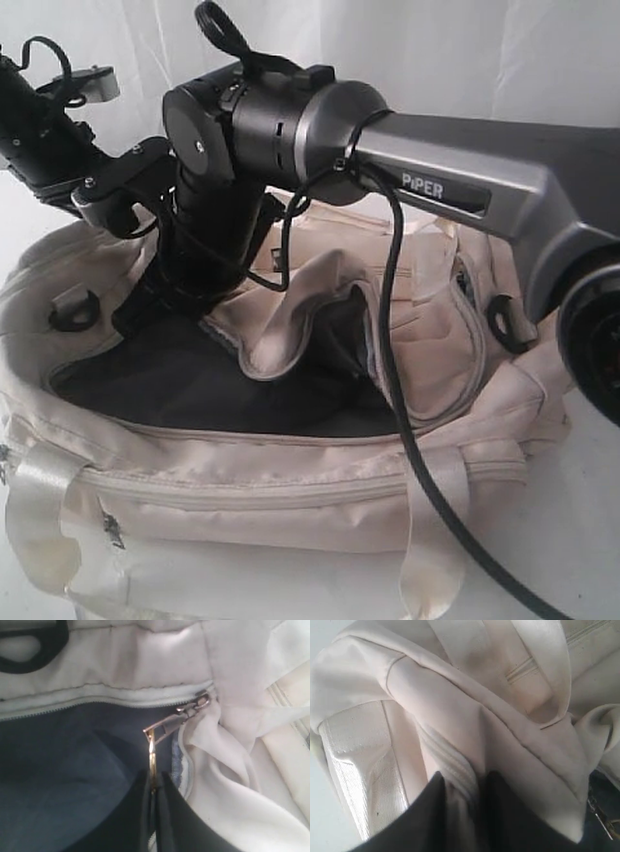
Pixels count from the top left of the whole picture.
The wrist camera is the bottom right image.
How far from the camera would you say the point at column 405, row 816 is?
77 mm.

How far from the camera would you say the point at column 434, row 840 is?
84 mm.

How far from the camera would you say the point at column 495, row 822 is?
98 mm.

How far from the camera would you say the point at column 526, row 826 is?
72 mm.

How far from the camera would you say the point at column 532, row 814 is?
79 mm.

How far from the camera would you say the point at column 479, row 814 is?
110 mm.

